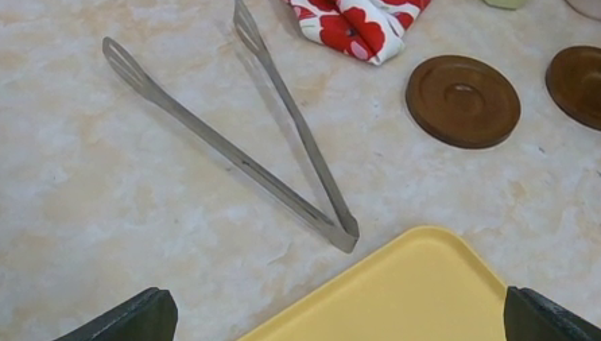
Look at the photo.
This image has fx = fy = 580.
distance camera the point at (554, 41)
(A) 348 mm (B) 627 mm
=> (B) 627 mm
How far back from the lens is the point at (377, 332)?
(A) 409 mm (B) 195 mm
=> (A) 409 mm
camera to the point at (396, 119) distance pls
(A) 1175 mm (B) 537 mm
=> (B) 537 mm
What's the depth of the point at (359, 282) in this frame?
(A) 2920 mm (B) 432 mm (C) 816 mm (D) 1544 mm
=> (B) 432 mm
